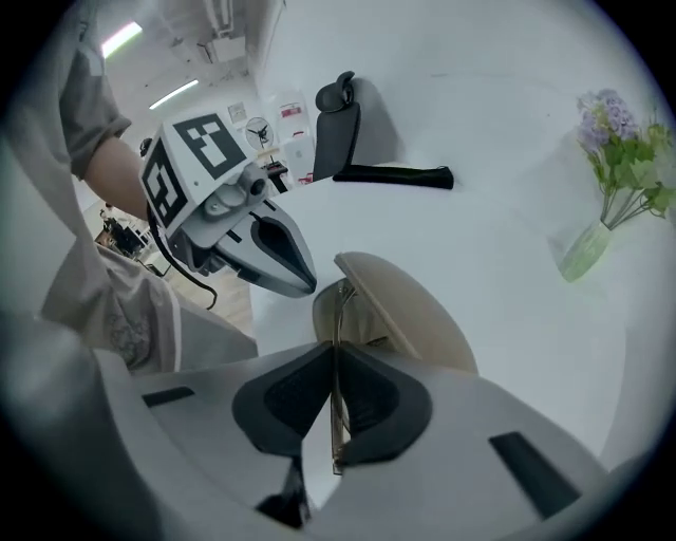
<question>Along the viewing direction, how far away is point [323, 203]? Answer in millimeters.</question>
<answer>It's roughly 391 millimeters from the lens.</answer>
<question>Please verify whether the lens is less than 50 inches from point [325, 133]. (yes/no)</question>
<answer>yes</answer>
